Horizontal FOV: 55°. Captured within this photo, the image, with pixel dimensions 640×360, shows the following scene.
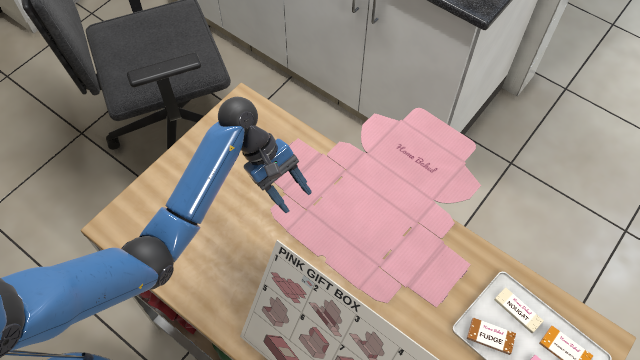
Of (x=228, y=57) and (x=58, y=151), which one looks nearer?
(x=58, y=151)

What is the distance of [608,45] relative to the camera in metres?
2.876

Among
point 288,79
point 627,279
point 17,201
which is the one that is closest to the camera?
point 627,279

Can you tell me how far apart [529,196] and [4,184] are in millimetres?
2121

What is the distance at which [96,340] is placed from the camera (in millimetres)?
2160

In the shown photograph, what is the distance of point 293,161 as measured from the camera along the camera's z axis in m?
1.228

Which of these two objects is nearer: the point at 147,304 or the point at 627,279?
the point at 147,304

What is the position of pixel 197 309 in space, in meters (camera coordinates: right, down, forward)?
(-0.283, 0.299, 1.415)

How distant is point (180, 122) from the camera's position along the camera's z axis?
2640mm

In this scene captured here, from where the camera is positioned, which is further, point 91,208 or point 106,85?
point 91,208

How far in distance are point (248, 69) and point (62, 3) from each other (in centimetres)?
98.6

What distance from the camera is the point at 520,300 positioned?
55.58 inches

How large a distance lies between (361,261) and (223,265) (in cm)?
33.2

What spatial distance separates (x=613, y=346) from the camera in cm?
137.6

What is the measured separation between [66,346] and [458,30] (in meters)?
1.697

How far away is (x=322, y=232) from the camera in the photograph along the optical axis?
1.512 m

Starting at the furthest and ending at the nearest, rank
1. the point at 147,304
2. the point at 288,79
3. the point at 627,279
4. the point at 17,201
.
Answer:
1. the point at 288,79
2. the point at 17,201
3. the point at 627,279
4. the point at 147,304

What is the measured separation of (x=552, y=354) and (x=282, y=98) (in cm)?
168.5

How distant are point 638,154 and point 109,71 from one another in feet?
7.022

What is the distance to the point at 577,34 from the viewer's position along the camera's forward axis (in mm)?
2911

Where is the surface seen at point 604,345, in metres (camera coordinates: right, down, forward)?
(0.640, 0.372, 1.377)

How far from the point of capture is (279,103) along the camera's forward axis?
269.4 centimetres

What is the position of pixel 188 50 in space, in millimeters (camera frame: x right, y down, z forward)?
(-481, -474, 2239)
